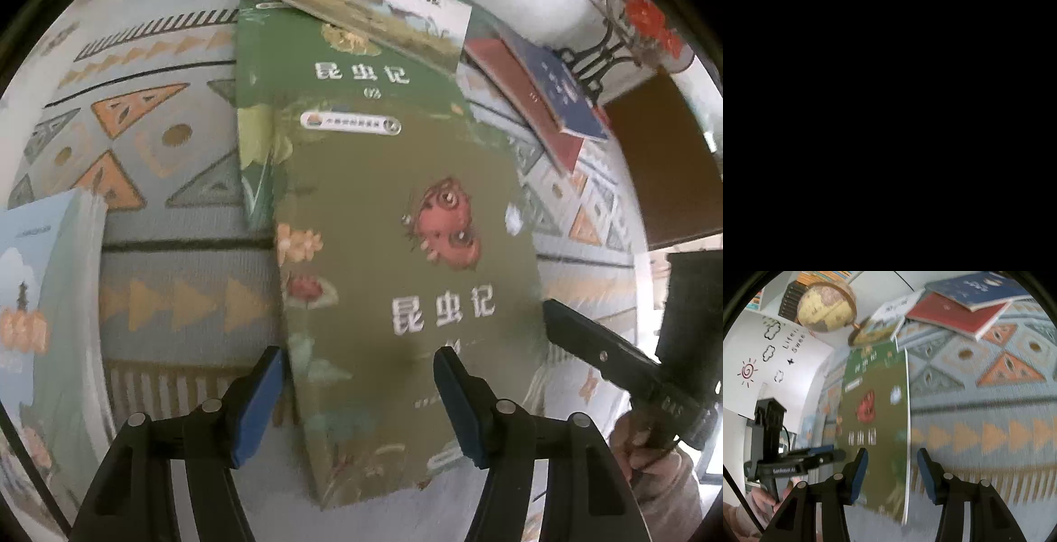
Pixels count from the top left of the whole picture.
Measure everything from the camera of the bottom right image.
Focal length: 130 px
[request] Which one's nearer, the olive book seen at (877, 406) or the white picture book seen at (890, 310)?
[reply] olive book
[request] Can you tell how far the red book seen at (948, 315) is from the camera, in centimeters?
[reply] 13.8
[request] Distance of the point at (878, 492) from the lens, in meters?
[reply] 0.145
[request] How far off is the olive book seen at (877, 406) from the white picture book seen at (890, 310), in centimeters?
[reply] 29.5
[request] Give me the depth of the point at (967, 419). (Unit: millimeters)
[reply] 104
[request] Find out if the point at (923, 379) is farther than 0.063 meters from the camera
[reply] yes
